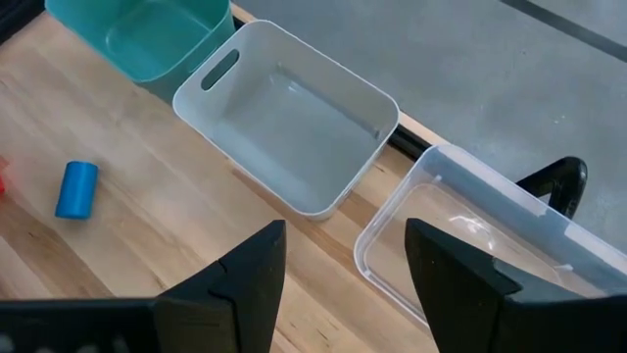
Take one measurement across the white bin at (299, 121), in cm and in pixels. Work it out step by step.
Actual span ≈ 15.8 cm
Edge pixels: (242, 168), (328, 58)
Span in the image = √((328 − 242)² + (168 − 58)²) = 140 px
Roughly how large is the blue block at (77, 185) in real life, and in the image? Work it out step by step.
Actual span ≈ 6.4 cm
Edge pixels: (71, 218), (82, 162)
Span in the image = √((82 − 71)² + (218 − 162)²) = 57 px
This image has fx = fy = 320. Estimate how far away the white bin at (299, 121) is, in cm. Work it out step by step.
Depth = focal length × actual span ÷ span in the image = 320 × 15.8 ÷ 140 = 36.1 cm
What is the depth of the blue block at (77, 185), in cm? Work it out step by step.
Depth = focal length × actual span ÷ span in the image = 320 × 6.4 ÷ 57 = 35.9 cm
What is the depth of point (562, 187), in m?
0.305
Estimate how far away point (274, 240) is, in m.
0.088
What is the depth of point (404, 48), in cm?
143.3
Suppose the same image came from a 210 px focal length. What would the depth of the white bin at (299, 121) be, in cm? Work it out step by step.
Depth = focal length × actual span ÷ span in the image = 210 × 15.8 ÷ 140 = 23.7 cm
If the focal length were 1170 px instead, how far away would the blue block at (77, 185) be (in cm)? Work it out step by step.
Depth = focal length × actual span ÷ span in the image = 1170 × 6.4 ÷ 57 = 131.4 cm
